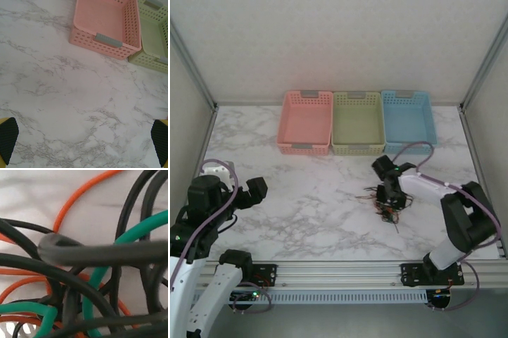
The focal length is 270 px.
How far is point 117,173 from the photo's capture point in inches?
4.50

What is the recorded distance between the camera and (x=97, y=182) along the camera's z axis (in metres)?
0.115

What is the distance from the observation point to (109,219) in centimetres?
12.0

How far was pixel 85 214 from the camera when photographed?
4.74 inches

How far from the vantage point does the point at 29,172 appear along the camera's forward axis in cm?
11.8

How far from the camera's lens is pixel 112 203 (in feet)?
0.386

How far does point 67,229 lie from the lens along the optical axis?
0.123 metres
